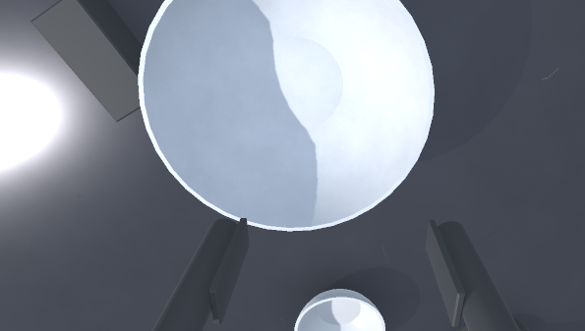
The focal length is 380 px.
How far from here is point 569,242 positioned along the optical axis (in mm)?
353

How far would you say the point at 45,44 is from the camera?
311 mm

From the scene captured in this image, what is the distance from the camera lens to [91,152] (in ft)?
1.145

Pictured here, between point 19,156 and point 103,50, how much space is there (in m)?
0.152

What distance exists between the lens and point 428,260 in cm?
37.5

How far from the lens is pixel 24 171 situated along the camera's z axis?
0.362 metres

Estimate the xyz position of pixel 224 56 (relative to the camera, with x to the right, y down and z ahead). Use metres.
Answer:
(-0.050, -0.083, 0.290)

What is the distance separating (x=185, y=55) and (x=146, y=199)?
6.16 inches

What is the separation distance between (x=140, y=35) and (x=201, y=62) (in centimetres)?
5.9

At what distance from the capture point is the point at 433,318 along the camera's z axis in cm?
40.8

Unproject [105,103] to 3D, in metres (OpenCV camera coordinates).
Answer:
(-0.134, -0.046, 0.290)

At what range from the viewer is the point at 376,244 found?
0.370 metres

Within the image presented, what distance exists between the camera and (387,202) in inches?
13.73

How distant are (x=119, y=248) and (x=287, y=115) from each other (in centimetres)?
21.9
